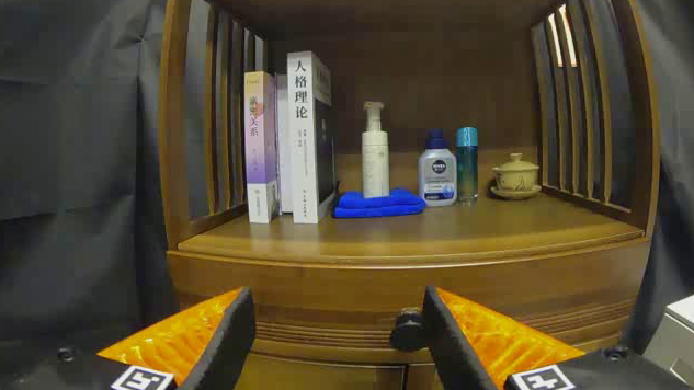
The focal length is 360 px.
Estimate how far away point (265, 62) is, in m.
0.68
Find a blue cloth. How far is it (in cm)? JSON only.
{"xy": [354, 206], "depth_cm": 50.5}
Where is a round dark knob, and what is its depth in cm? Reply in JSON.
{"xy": [408, 332], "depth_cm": 28.0}
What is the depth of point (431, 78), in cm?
65.7
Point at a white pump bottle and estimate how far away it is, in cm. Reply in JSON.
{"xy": [374, 138], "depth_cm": 57.1}
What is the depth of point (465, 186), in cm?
55.6
